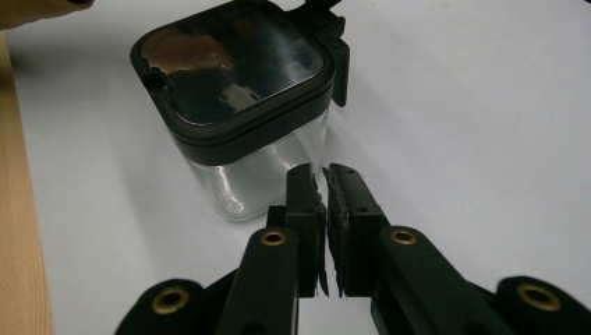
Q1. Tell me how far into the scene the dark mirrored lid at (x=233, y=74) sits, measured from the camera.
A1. 0.119 metres

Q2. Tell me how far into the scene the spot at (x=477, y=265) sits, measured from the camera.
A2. 0.165 metres

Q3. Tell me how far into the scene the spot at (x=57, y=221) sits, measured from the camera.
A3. 0.181 metres

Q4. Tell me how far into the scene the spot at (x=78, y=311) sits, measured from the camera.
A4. 0.155 metres

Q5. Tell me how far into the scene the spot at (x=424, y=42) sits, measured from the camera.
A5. 0.269 metres

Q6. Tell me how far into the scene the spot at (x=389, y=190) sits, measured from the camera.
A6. 0.191 metres

